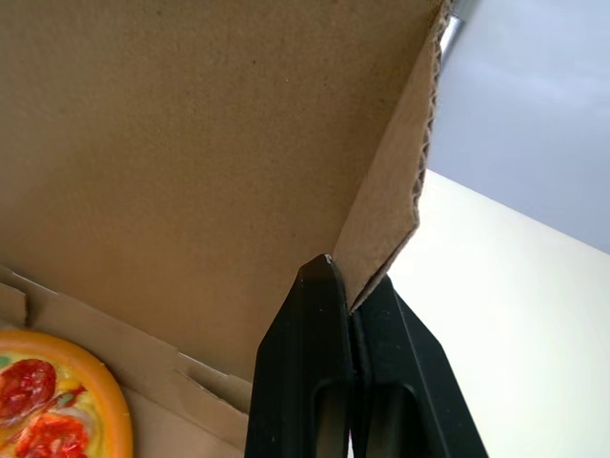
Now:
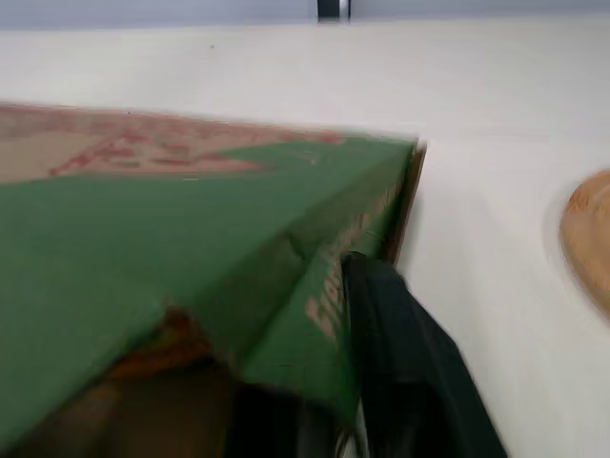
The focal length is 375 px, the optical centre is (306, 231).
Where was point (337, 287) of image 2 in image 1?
moved
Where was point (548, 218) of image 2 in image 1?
out of view
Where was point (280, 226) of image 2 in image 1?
moved
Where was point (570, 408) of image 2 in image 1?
out of view
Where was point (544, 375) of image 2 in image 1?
out of view
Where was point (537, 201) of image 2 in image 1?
out of view
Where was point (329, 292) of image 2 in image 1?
moved
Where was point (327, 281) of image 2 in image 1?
moved
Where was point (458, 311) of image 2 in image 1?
out of view
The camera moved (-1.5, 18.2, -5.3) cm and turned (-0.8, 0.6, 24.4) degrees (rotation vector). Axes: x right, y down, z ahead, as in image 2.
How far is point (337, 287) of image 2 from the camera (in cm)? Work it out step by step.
Match in image 1: it moved, so can't triangulate
Depth ≈ 7.6 cm
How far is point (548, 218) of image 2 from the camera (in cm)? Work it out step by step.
Match in image 1: out of view, so can't triangulate
Depth ≈ 22.0 cm
